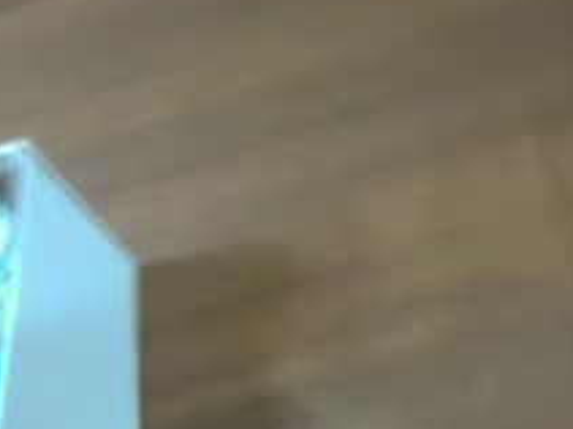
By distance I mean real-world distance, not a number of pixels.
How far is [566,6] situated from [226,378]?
27.1 cm

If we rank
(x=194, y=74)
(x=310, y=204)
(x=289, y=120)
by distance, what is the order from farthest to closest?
(x=194, y=74) > (x=289, y=120) > (x=310, y=204)

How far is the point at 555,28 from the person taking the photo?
0.468 m

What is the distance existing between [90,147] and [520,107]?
0.856 ft

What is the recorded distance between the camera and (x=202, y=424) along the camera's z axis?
0.405m

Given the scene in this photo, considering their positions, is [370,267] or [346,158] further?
[346,158]

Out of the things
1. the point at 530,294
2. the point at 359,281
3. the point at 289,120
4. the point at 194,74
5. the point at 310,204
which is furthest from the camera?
the point at 194,74

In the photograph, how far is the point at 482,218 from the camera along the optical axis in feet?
1.354

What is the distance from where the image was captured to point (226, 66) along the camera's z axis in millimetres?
552

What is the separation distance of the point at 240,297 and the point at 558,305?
15.5cm

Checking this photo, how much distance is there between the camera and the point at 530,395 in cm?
35.2

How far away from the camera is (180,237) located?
1.571ft

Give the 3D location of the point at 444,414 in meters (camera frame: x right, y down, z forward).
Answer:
(0.066, 0.083, 0.363)

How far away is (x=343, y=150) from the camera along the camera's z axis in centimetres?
47.2

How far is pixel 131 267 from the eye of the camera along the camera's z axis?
1.530ft

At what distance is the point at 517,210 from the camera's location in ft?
1.335

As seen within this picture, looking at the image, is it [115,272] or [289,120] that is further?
[289,120]

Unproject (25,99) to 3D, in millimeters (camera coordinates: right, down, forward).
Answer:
(-170, -77, 610)

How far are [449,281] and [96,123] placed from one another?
267mm

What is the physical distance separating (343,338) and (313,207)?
0.080 m

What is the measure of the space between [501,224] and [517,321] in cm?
5.3

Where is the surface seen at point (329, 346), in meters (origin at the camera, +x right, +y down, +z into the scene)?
(0.021, 0.060, 0.403)

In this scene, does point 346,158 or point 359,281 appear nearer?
point 359,281
